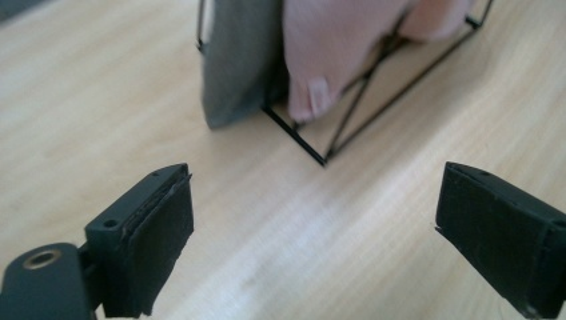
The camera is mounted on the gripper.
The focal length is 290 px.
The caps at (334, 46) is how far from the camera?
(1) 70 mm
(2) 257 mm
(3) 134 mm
(3)
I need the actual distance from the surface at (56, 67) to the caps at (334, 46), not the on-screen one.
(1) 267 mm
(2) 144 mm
(1)
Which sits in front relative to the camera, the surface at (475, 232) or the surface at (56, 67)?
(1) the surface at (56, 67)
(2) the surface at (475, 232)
(2)
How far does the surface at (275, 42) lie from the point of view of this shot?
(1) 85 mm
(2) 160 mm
(2)
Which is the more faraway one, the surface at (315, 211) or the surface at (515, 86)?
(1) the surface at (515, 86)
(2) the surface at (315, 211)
(1)
